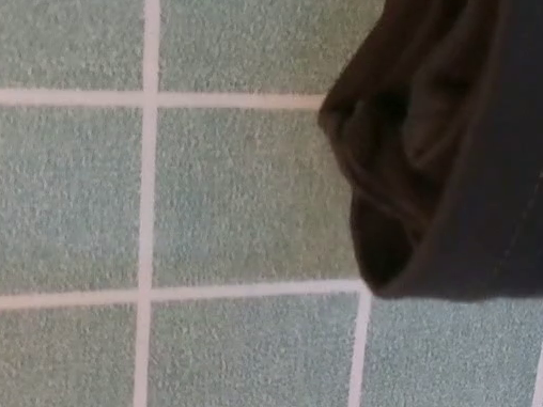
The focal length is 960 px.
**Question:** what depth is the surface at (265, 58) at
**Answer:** Seen from the camera, the surface at (265, 58) lies at a depth of 187 millimetres.

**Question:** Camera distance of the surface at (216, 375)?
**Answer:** The image puts the surface at (216, 375) at a depth of 202 millimetres.

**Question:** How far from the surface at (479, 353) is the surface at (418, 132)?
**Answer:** The 3D distance between the surface at (418, 132) and the surface at (479, 353) comes to 82 millimetres.

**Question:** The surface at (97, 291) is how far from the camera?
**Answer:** From the lens, the surface at (97, 291) is about 191 millimetres away.

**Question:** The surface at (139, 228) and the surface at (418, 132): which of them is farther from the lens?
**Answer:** As for the surface at (139, 228) and the surface at (418, 132), the farther away is the surface at (139, 228).

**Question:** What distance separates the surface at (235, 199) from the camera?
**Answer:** The distance between the lens and the surface at (235, 199) is 193 millimetres.

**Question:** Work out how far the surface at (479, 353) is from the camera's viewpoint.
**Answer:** Along the camera's viewing axis, the surface at (479, 353) is 218 millimetres out.

